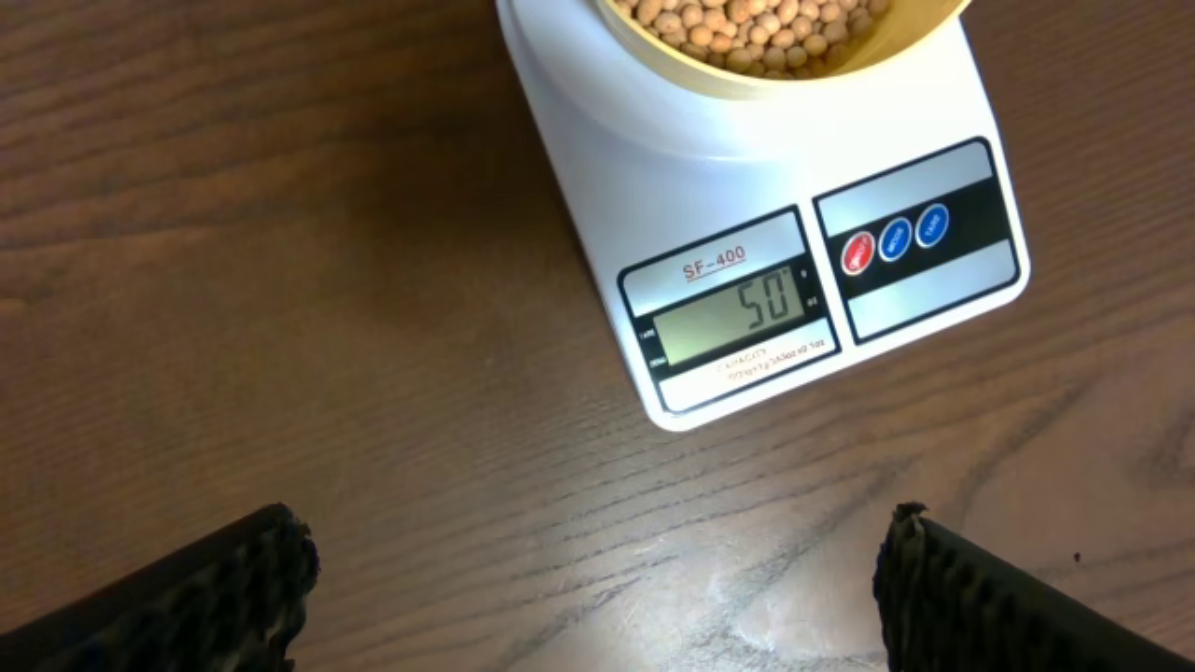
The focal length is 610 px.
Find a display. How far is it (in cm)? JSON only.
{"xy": [757, 305], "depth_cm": 21.2}
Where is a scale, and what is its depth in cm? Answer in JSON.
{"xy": [798, 224], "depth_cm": 21.0}
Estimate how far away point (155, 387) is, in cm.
22.0
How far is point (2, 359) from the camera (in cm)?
21.7
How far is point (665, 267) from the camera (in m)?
0.207
